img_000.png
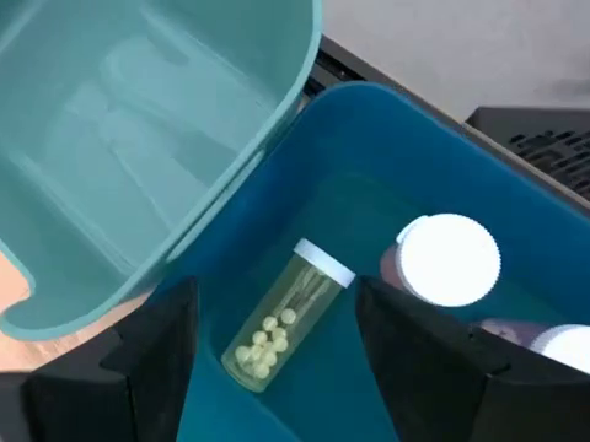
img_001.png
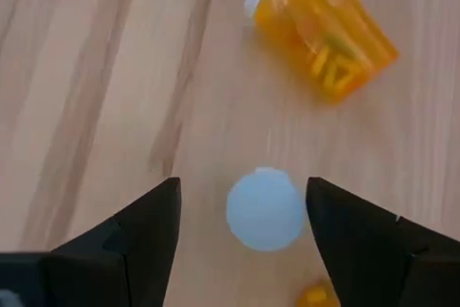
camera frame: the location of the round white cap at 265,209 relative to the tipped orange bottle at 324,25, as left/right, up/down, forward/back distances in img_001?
left: 1 in; down: 3 in; back: 2 in

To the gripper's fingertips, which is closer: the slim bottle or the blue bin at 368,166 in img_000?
the slim bottle

